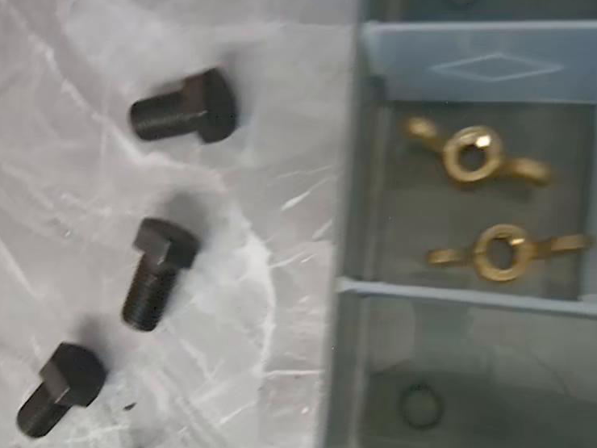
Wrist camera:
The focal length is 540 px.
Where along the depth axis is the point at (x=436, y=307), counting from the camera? 19.5 cm
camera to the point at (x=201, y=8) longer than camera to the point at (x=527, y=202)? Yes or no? yes
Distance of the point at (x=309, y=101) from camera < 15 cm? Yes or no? no
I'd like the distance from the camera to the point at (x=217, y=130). 21.0 cm
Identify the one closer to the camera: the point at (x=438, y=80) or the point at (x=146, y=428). the point at (x=438, y=80)
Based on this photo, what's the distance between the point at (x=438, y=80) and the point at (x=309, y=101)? 5.4 cm
